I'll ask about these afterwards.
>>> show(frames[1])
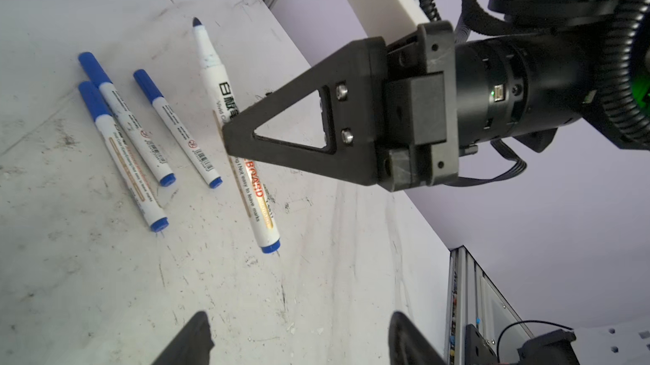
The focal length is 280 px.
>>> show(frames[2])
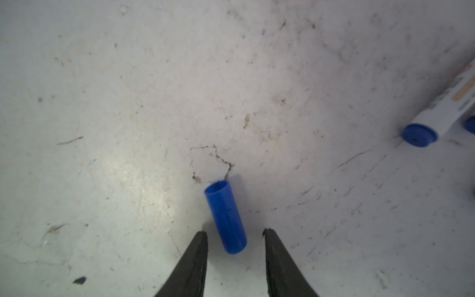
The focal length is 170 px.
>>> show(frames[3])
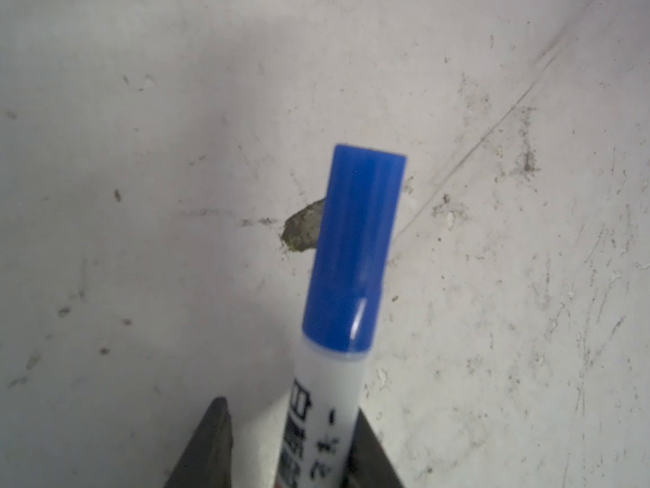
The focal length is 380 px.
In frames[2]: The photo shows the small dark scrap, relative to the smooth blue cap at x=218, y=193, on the left.
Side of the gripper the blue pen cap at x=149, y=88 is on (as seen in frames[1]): left
